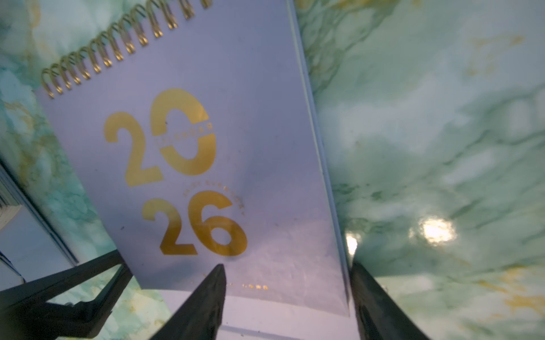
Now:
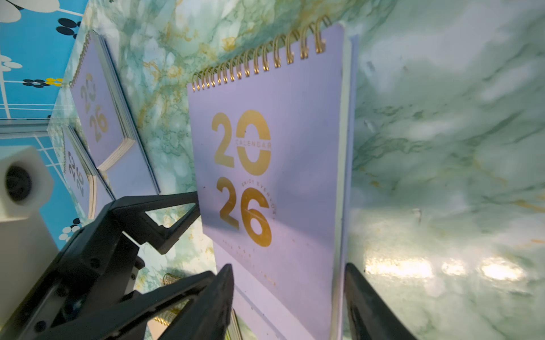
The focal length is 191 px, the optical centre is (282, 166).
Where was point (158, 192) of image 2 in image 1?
[76, 263]
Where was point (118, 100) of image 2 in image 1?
out of view
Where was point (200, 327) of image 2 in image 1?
on the gripper
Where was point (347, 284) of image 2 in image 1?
on the gripper
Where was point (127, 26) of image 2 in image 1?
out of view
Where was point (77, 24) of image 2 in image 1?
out of view
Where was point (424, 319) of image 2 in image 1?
out of view
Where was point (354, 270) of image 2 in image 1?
on the gripper
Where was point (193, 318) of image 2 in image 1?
on the gripper
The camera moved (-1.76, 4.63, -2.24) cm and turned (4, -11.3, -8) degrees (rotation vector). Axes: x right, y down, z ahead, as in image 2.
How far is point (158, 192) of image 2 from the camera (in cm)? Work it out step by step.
Same point in image 1: (76, 263)
Lens distortion: small, but non-square pixels can throw off triangulation
Depth by eye ≈ 24.4 cm
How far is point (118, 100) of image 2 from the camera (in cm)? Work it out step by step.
Same point in image 1: out of view, so can't triangulate
Depth by eye ≈ 23.5 cm
